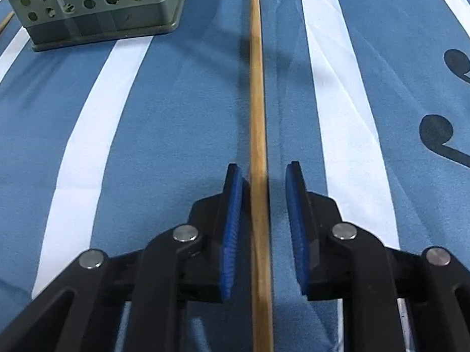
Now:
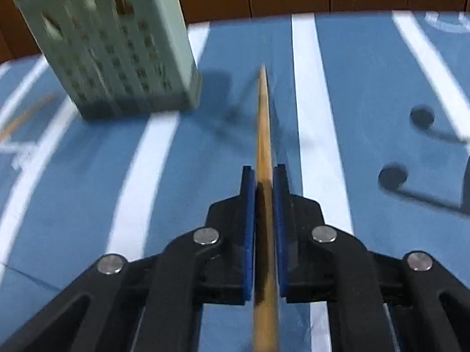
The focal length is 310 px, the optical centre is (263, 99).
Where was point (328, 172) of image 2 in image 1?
[353, 117]
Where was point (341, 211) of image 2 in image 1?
[375, 168]
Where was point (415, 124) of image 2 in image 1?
[451, 69]
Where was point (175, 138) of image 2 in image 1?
[146, 62]
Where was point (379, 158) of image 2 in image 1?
[415, 105]
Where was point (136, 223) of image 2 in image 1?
[85, 182]
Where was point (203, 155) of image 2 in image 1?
[181, 87]
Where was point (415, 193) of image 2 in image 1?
[463, 152]
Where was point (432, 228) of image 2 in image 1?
out of view
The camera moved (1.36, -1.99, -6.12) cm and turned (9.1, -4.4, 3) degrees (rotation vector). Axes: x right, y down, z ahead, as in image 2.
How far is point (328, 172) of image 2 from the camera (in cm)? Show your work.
Match in image 1: (353, 117)
Lens distortion: small
With the camera's turn undone = (353, 117) rotated by (-9.1, 4.4, -3) degrees = (384, 163)
Disparity in x = 384 - 328 = 56 px
Pixels from centre = 384 - 263 = 121 px
Depth = (focal length × move right - pixels from centre × move ahead) / disparity = (310 × 1.36 - 121 × (-6.12)) / 56 = (421.6 - (-740.52)) / 56 = 1162.12 / 56 = 20.8 cm
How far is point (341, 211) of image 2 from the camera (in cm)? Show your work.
Match in image 1: (375, 168)
Lens distortion: too large to triangulate
Depth by eye ≈ 18.1 cm
